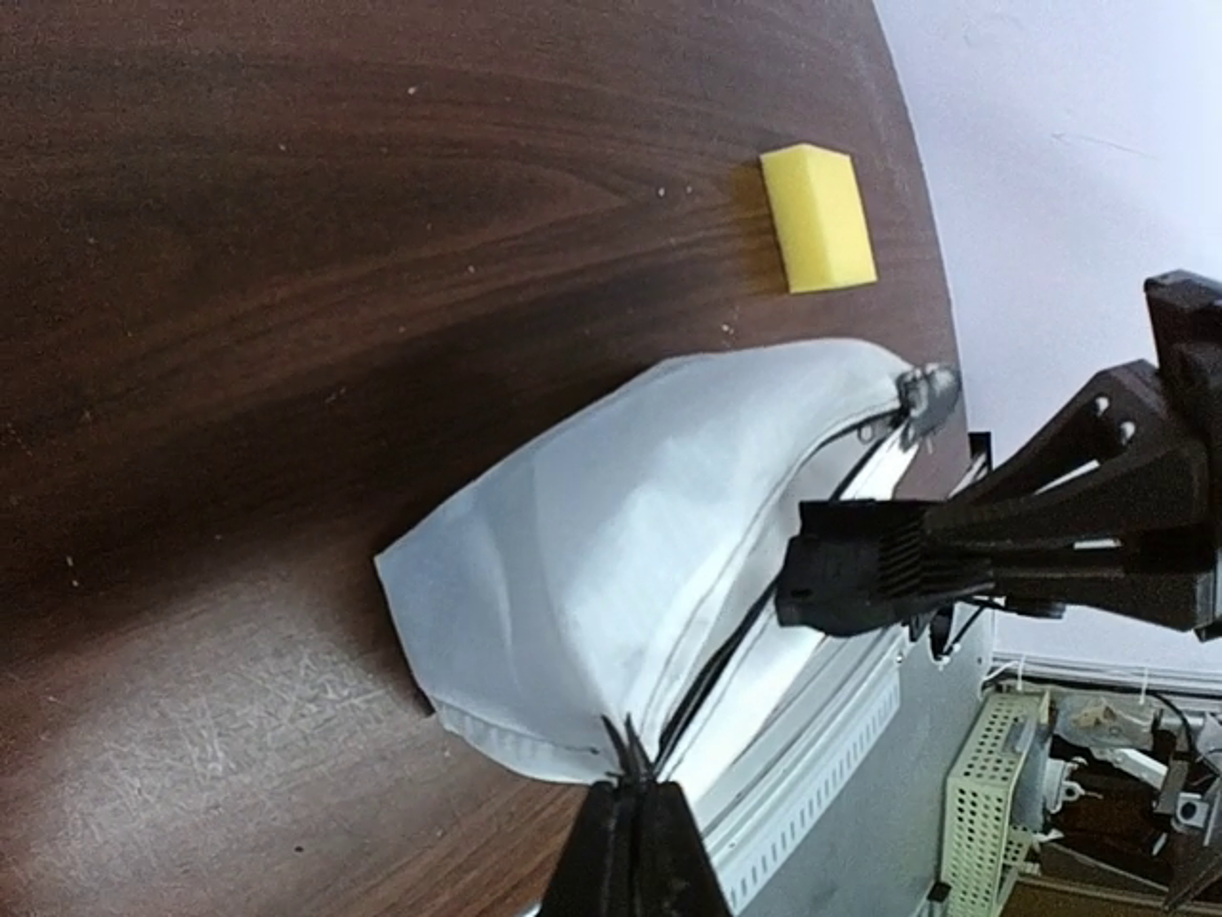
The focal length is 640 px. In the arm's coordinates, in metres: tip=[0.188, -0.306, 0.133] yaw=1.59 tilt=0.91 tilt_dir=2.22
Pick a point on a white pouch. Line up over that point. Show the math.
White pouch: at (566, 593)
Spot straight below the gripper: (346, 665)
Offset right in the picture ≈ 0.013 m
Offset up in the picture ≈ 0.033 m
Picture right, in the arm's axes = (cos(yaw), sin(yaw)) = (cos(1.59), sin(1.59)) = (-0.019, 1.000)
Picture up, in the arm's axes = (-sin(yaw), cos(yaw)) = (-1.000, -0.019)
Move = offset right × picture right + offset up × picture up = 0.013 × (-0.019, 1.000) + 0.033 × (-1.000, -0.019) = (-0.033, 0.012) m
Goal = tip + move = (0.188, -0.306) + (-0.033, 0.012) = (0.155, -0.294) m
Length of the move = √((-0.033)² + 0.012²) = 0.035 m
Lined up before moving (within 0.02 m)? 0.035 ≥ 0.02, so no
